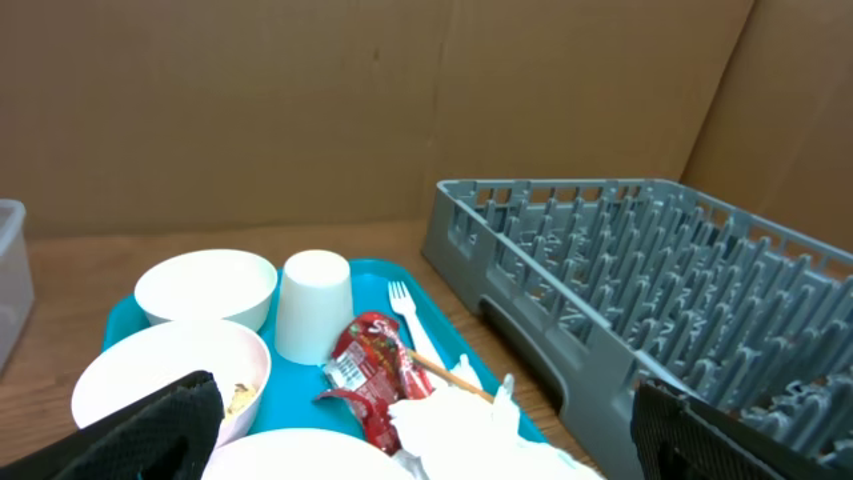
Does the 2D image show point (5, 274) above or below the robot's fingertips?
above

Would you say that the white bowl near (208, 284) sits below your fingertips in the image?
no

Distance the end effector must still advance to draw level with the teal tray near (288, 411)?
approx. 175 millimeters

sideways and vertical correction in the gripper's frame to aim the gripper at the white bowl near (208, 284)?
224 millimeters left and 161 millimeters down

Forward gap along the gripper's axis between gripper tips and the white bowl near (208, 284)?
approx. 304 millimeters

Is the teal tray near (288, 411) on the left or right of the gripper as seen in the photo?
left

